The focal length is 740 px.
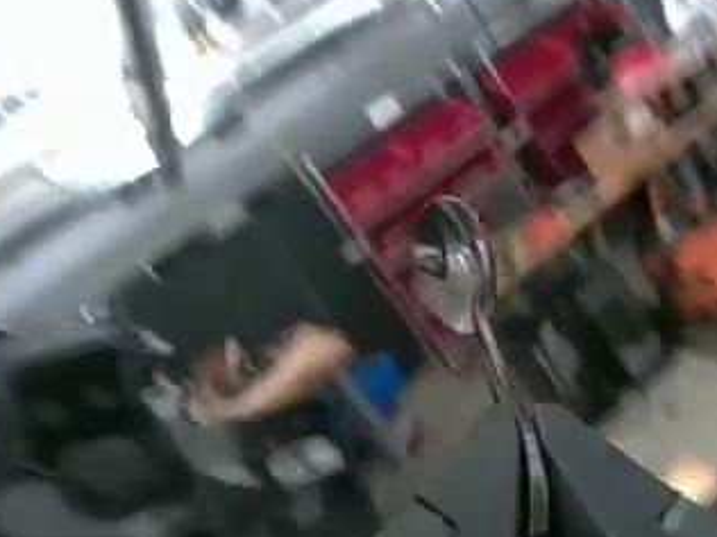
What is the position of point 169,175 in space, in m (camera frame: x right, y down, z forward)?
(-1.084, -0.533, 4.455)

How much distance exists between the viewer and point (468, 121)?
4625 mm

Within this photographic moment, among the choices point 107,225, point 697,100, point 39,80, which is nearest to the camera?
point 697,100

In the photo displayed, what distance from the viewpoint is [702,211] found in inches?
124.13

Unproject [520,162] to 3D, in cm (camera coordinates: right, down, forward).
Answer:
(101.0, -65.7, 450.2)

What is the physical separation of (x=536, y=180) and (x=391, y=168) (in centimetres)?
90.8

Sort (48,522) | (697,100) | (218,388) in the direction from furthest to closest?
(697,100) > (218,388) > (48,522)

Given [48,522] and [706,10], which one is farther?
[706,10]

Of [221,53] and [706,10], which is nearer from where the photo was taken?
[706,10]

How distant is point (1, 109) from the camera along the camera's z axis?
13.145 ft

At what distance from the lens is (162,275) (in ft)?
14.52

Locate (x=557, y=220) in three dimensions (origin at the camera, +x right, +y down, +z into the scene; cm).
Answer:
(87.9, -21.0, 318.3)

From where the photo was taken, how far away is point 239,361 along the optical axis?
10.672 feet

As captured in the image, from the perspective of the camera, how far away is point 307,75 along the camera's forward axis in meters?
4.58

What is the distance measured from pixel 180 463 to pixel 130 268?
14.193 ft

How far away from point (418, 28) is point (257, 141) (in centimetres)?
124.1

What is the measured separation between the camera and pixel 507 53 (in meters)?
4.70

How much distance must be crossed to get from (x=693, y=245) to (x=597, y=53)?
201.1 cm

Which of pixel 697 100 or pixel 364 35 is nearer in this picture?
pixel 697 100

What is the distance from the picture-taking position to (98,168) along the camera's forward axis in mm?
4443

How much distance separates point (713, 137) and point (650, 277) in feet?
3.94

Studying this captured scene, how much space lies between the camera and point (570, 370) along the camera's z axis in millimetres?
3021

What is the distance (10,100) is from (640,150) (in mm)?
3128
